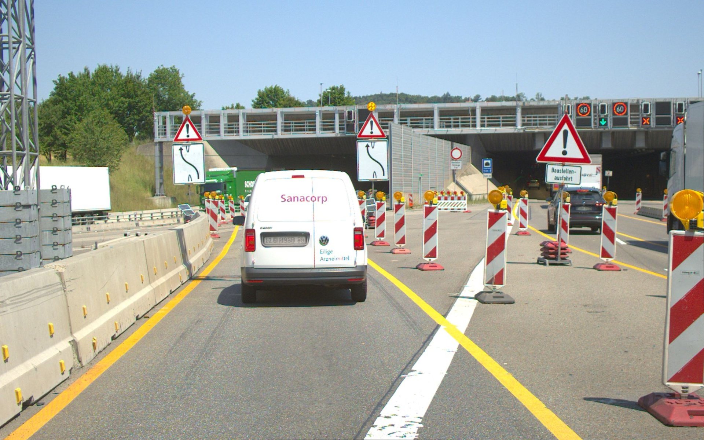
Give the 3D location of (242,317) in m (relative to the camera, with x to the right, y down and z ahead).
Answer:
(-1.33, 1.26, 15.57)

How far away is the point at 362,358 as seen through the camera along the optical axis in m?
11.6

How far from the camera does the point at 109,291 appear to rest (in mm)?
12874

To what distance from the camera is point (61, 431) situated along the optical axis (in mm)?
8215

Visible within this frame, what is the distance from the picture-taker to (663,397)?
9.32 m

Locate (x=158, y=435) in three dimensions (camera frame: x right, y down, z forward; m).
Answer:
(-1.23, 1.41, 8.07)

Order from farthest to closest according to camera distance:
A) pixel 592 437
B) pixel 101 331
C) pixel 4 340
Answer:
1. pixel 101 331
2. pixel 4 340
3. pixel 592 437

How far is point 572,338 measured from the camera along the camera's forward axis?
43.3 ft

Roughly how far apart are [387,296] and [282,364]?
7.22 metres

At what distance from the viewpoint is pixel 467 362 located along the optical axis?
1122 centimetres

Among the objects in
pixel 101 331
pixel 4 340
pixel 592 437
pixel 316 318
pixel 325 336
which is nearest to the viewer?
pixel 592 437

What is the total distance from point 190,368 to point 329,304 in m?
6.16

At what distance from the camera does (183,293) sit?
19.2 metres

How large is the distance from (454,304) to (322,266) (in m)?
1.94

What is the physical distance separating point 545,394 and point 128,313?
561 cm

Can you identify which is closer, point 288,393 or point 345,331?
point 288,393

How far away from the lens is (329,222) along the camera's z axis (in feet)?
53.9

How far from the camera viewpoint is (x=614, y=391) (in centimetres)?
973

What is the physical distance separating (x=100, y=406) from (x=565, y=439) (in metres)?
3.43

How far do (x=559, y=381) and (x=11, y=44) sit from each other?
13.1m

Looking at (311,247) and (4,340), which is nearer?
(4,340)

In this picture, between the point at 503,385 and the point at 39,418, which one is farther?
the point at 503,385

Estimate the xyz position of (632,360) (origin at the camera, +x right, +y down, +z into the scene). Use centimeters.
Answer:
(258, 132, 1149)
